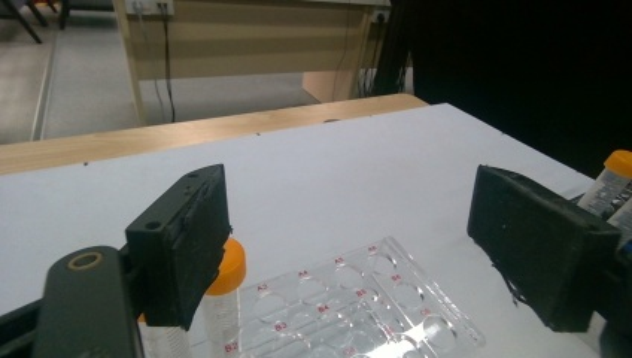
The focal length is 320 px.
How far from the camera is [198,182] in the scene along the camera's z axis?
8.2cm

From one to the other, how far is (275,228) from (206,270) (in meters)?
0.226

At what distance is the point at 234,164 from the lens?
14.93 inches

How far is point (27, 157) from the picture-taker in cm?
37.0

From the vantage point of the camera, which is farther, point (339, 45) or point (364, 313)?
point (339, 45)

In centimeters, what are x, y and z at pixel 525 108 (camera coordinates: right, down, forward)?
(70.1, -23.7, 107.5)

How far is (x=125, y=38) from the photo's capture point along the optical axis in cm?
129.3

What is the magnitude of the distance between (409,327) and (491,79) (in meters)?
1.245

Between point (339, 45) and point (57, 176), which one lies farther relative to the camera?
point (339, 45)

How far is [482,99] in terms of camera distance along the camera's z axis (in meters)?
1.220

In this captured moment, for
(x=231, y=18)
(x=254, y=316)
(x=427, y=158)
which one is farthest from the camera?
(x=231, y=18)

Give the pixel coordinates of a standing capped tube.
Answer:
(224, 294)

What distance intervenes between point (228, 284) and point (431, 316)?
0.116 m

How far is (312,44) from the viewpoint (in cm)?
165.8

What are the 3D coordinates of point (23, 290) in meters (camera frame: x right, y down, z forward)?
(-0.204, 0.078, 0.225)

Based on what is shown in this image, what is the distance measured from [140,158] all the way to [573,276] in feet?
1.285

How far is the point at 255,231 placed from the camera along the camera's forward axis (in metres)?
0.298

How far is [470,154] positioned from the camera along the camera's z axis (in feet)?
1.562
